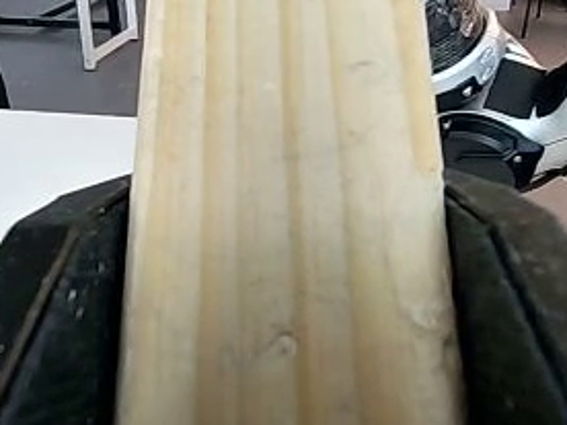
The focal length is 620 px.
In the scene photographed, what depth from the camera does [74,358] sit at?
6.4cm

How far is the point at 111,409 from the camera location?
0.072m

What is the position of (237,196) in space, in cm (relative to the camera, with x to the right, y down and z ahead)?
(-0.6, -0.2, 7.7)

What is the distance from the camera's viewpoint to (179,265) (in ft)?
0.244

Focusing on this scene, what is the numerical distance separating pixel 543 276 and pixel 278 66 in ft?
0.135

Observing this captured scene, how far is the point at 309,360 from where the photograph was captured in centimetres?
7.1

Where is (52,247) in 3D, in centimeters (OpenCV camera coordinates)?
(-2.6, 0.4, 6.9)

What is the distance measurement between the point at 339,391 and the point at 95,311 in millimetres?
28

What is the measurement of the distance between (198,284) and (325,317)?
0.050 ft

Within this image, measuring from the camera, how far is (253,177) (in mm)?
78

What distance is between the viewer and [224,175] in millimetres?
78

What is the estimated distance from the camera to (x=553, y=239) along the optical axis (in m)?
0.070

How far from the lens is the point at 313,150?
0.078 meters

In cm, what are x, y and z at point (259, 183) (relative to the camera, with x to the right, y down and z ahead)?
(-0.3, -0.4, 7.7)

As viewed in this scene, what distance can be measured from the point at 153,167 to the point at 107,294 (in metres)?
0.017

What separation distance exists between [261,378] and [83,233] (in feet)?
0.085

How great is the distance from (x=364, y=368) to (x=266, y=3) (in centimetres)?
5.0

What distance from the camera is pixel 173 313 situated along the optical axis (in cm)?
7.3
